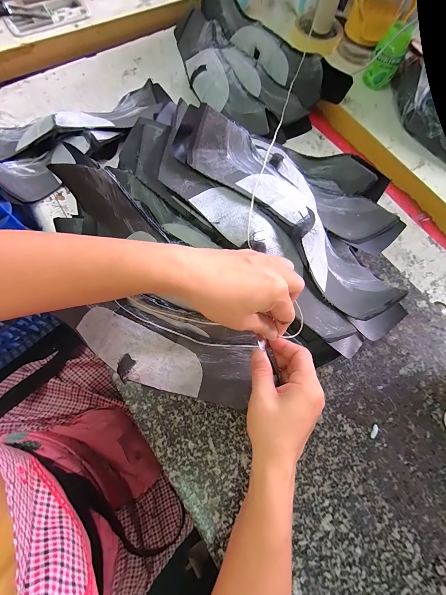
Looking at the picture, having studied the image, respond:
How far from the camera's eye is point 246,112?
0.45 meters

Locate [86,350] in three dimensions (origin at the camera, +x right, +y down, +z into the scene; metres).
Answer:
(-0.223, 0.087, 0.437)

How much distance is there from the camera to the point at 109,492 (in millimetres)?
370

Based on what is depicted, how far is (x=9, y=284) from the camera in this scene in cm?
17.7

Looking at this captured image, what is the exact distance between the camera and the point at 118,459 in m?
0.39

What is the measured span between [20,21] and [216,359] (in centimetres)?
70.7

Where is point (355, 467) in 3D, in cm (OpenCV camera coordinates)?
(14.4, 18.5, 29.0)

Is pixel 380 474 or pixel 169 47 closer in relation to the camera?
pixel 380 474

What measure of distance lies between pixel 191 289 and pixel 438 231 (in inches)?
16.82

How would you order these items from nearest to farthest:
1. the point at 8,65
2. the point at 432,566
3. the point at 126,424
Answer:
1. the point at 432,566
2. the point at 126,424
3. the point at 8,65

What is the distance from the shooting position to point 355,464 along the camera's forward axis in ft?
0.95

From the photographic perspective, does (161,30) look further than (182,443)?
Yes

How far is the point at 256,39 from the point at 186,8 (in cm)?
18.1

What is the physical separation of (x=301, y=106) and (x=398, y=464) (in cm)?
53.8

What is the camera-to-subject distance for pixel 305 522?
0.27m

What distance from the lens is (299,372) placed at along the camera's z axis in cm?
23.4

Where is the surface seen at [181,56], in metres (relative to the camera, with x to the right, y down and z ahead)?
(-0.078, -0.455, 0.505)

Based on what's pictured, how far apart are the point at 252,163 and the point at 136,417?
1.043 ft

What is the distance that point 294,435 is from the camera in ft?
0.70

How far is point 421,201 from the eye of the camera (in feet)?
1.38

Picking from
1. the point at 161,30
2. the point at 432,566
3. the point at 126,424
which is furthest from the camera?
the point at 161,30

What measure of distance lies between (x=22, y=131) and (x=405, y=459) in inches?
27.89

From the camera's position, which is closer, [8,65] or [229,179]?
[229,179]
